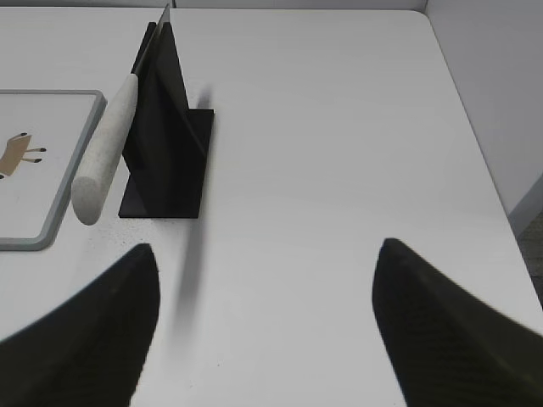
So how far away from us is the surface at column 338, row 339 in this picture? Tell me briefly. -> Depth: 34 cm.
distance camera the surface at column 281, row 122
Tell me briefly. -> Close to 49 cm.
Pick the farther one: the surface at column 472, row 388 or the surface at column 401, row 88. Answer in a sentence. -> The surface at column 401, row 88 is the more distant one.
